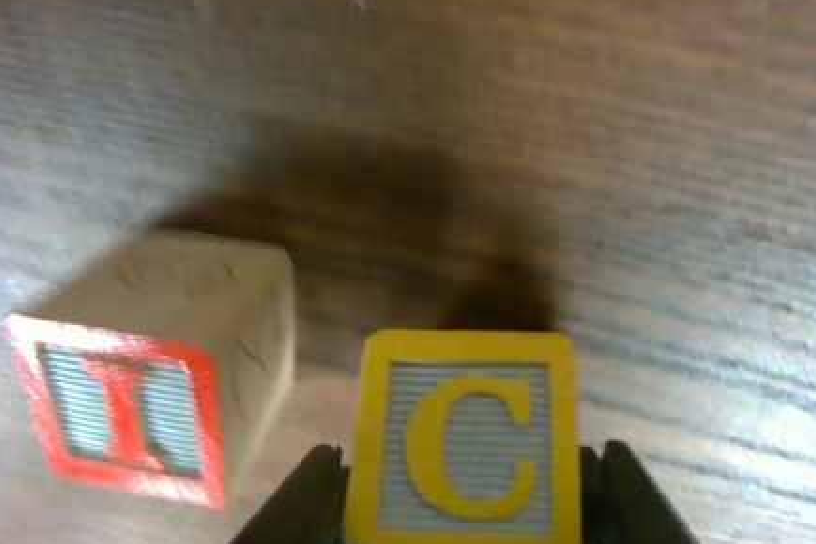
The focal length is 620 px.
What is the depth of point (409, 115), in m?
0.093
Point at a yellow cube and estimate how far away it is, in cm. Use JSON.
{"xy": [465, 474], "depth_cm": 8.0}
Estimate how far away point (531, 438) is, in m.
0.082
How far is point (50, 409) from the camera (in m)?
0.088
